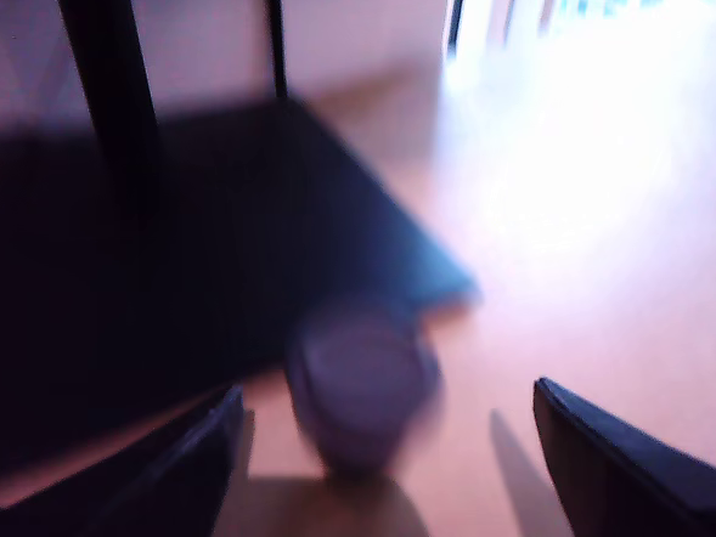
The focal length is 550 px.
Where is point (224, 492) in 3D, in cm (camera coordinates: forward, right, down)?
(12.0, -2.9, 4.9)

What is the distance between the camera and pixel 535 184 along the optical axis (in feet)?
0.882

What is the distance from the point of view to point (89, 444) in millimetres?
151

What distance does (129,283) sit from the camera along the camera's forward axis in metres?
0.197

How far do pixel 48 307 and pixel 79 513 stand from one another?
12.9 centimetres

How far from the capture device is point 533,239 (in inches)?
9.26

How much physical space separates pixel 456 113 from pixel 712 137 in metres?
0.143

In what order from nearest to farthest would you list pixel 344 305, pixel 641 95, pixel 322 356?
pixel 322 356 < pixel 344 305 < pixel 641 95

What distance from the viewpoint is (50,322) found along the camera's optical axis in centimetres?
18.2

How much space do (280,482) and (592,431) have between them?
0.279 feet

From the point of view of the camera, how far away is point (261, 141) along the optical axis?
10.94 inches

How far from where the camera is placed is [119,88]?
21.3cm

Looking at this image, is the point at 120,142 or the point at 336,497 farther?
the point at 120,142

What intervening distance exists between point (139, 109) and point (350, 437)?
16.9cm

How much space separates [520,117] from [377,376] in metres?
0.244

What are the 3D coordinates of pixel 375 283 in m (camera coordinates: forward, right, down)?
(0.201, 0.006, 0.006)

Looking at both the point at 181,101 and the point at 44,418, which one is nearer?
the point at 44,418

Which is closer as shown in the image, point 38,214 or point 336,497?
point 336,497

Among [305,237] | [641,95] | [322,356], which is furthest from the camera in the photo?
[641,95]

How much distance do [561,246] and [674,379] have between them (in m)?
0.071

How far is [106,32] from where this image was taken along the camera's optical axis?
0.645ft

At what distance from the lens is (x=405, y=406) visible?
12.3 centimetres

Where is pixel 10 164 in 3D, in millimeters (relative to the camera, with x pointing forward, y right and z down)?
(251, -157, -47)
